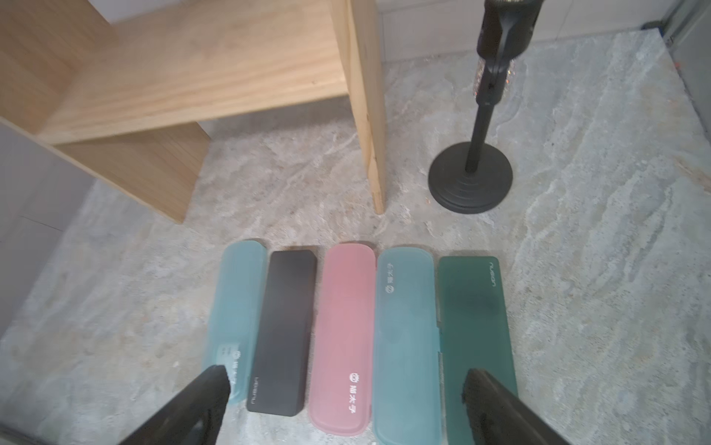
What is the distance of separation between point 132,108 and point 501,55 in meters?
0.370

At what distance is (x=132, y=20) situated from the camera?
34.8 cm

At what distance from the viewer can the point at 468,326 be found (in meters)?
0.287

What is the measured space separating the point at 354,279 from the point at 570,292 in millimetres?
259

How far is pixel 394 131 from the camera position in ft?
1.461

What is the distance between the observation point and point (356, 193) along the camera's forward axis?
16.45 inches

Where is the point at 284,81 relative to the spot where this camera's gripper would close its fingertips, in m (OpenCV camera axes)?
(-0.055, -0.179, 0.127)

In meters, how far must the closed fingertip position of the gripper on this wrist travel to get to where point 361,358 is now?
0.232

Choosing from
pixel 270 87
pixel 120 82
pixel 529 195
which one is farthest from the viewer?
pixel 529 195

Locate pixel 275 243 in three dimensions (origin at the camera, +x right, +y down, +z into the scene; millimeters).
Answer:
(-117, 12, 421)

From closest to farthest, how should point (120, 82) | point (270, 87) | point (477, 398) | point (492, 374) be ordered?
point (477, 398) → point (270, 87) → point (492, 374) → point (120, 82)

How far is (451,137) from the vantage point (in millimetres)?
412

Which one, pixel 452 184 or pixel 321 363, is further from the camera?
pixel 452 184

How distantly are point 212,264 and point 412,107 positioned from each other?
1.459ft

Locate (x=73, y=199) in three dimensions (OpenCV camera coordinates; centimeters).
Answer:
(-68.9, -8.7, 63.3)

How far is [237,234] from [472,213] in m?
0.385

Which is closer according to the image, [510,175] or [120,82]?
[120,82]

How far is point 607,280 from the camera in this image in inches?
11.42

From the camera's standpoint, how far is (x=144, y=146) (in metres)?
0.419

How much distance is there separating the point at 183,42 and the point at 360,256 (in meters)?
0.324

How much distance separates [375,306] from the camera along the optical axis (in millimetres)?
330

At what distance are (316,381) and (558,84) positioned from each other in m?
0.555

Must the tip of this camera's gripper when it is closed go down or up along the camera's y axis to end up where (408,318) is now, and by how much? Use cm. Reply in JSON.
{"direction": "down", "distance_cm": 4.6}

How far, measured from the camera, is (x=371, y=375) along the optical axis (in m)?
0.303

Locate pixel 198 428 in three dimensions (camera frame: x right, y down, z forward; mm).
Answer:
(-44, 54, 74)

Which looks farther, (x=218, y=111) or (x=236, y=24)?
(x=236, y=24)

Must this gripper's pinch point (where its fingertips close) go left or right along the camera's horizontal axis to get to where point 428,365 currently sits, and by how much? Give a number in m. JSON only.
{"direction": "right", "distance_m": 0.096}
